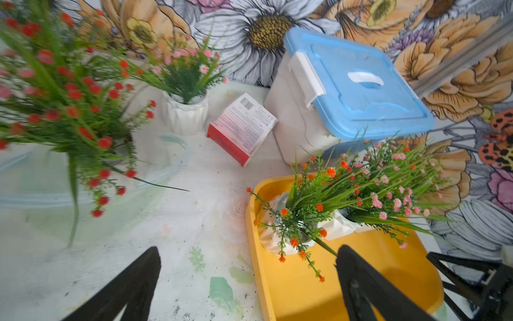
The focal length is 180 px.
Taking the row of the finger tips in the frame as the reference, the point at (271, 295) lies below it.
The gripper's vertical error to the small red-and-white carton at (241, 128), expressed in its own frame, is 1.4 inches down.
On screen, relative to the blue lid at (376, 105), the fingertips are lower.
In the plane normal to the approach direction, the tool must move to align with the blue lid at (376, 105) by 9.4 inches to the right and 0.5 inches up.
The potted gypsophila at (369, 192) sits 9.6 inches from the gripper's fingertips.
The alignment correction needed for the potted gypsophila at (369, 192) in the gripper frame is 6.9 inches to the right and 3.0 inches down.
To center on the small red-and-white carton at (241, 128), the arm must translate left.
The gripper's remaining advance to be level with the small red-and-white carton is 11.7 inches.
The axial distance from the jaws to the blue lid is 11.1 inches.
